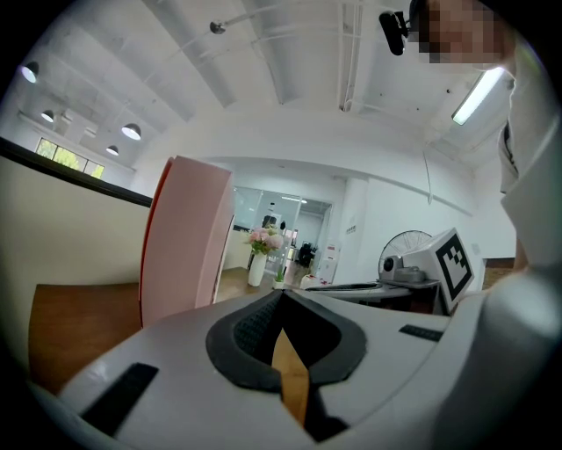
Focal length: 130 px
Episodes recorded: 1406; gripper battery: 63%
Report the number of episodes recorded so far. So far, 1406 episodes have been recorded.
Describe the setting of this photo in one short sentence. It is a bright indoor space with white walls, a high white ceiling and hanging lamps.
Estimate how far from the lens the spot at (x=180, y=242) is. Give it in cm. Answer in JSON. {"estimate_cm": 9.9}
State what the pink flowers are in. The pink flowers are in a white vase.
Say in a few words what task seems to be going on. Someone operating a hand-held gripper
